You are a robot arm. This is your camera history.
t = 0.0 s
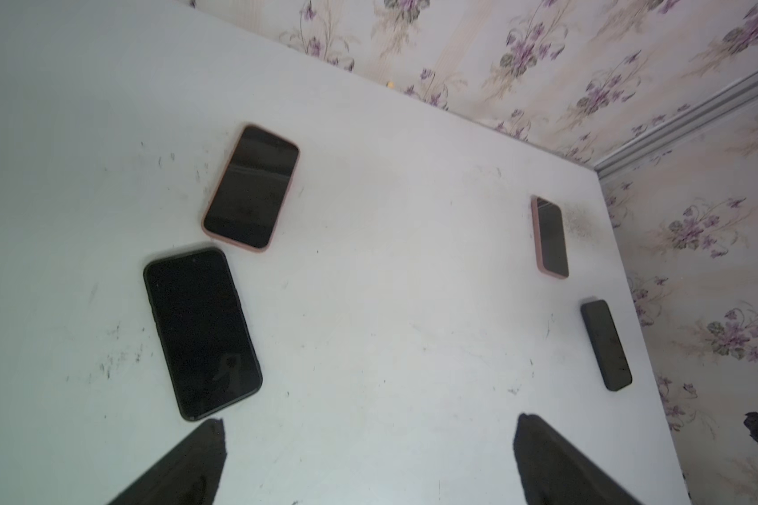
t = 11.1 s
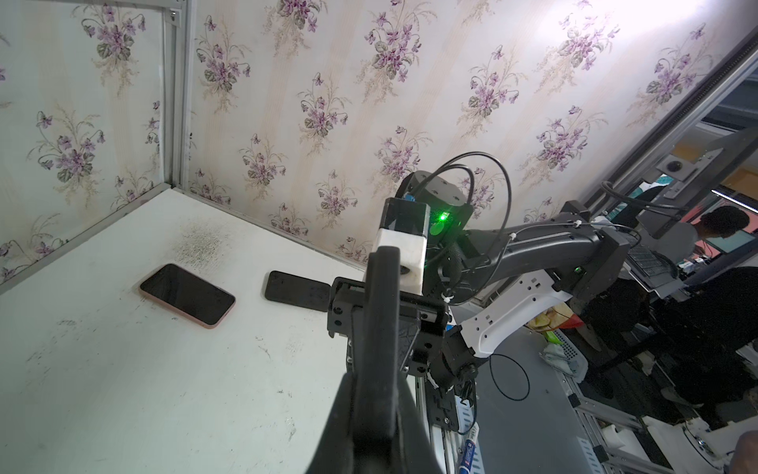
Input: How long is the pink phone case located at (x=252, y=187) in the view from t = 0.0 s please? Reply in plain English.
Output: The estimate for the length of the pink phone case located at (x=252, y=187) in the view from t = 0.0 s is 14.4 cm.
